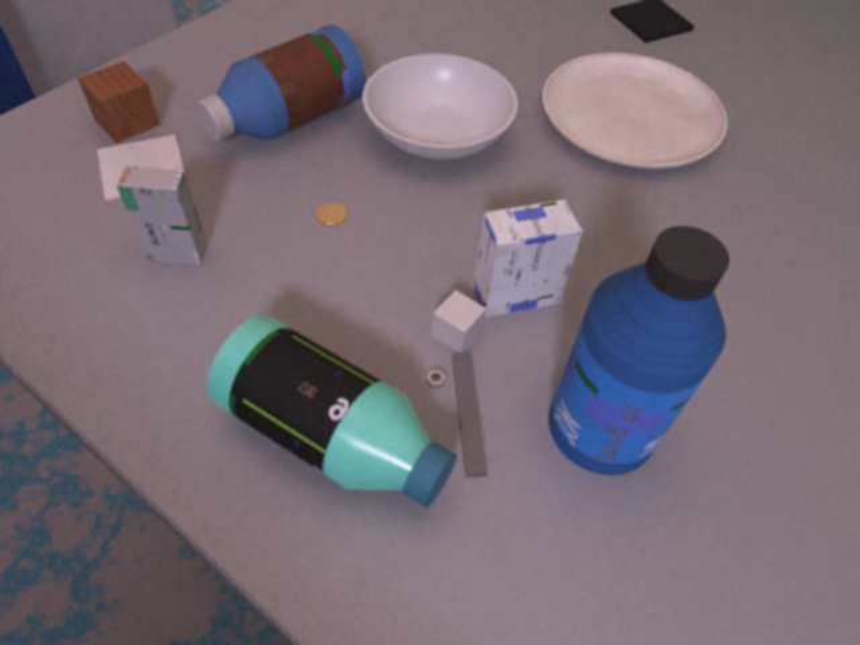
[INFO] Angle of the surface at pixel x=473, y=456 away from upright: 90 deg
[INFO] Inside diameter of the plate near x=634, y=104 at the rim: 14.5 centimetres
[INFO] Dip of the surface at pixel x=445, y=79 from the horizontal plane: 52 deg
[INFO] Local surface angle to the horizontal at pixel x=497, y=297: 90 deg
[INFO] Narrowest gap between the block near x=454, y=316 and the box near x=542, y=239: 0.9 centimetres
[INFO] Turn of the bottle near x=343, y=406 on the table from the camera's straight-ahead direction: 61 deg
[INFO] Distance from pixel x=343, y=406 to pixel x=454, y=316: 10.5 centimetres
